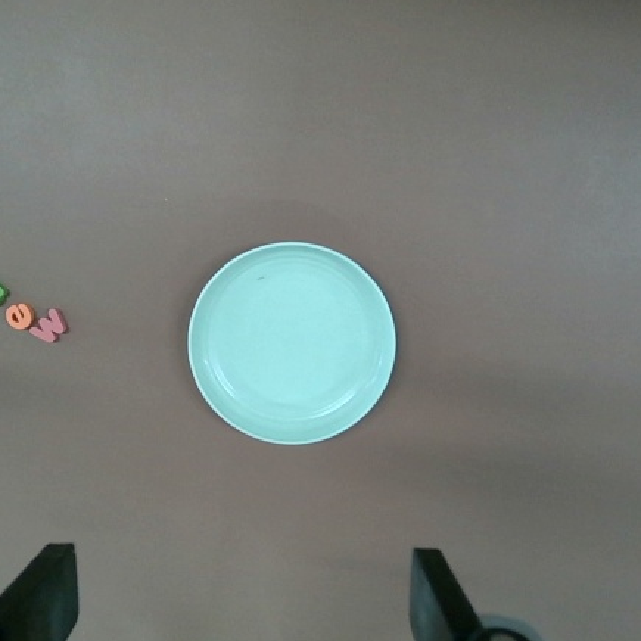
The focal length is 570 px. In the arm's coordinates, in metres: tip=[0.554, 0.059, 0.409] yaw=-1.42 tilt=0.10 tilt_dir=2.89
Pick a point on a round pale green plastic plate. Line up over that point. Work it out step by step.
Round pale green plastic plate: pixel (291, 332)
Where the gripper would land: (287, 328)
Error right in the image ≈ 0.004 m
Error up in the image ≈ -0.004 m
Image right, in the arm's axes = (cos(yaw), sin(yaw)) = (cos(-1.42), sin(-1.42)) = (0.150, -0.989)
Image up, in the arm's axes = (-sin(yaw), cos(yaw)) = (0.989, 0.150)
Move = error right × image right + error up × image up = 0.004 × (0.150, -0.989) + (-0.004) × (0.989, 0.150) = (-0.003, -0.005) m
New position = tip + move = (0.554, 0.059) + (-0.003, -0.005) = (0.551, 0.054) m
Distance to move = √((-0.003)² + (-0.005)²) = 0.006 m
Lined up before the move (within 0.02 m)? 0.006 < 0.02, so yes
